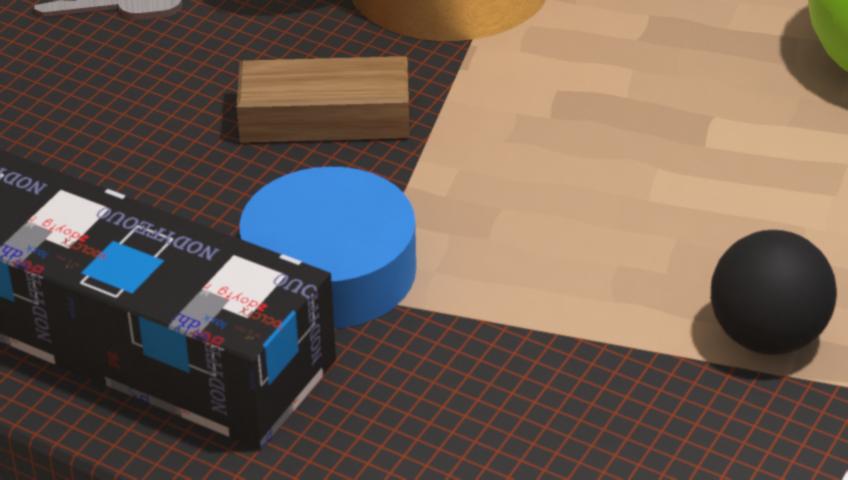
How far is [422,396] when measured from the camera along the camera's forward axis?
0.68 meters

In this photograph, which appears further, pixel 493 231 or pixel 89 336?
pixel 493 231

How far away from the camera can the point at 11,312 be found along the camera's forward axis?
691mm

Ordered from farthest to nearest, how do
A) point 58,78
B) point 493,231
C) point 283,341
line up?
point 58,78, point 493,231, point 283,341

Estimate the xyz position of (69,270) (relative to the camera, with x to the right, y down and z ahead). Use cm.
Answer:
(-11.0, 0.9, 67.2)

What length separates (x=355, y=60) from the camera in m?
0.79

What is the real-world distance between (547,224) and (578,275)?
0.03m

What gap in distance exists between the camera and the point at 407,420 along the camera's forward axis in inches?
26.60

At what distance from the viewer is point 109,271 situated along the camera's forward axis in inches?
26.42

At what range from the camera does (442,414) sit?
26.67 inches

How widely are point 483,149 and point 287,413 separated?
0.15 metres

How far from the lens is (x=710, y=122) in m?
0.79

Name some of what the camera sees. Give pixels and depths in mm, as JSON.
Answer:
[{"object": "cylinder", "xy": [340, 235], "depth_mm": 710}]

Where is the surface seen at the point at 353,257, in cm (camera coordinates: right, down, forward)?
(-2.3, 0.6, 70.2)

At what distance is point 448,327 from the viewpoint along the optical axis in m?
0.71

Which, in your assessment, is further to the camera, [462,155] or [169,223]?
[462,155]

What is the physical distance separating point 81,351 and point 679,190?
0.22m

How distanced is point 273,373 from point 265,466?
1.16 inches
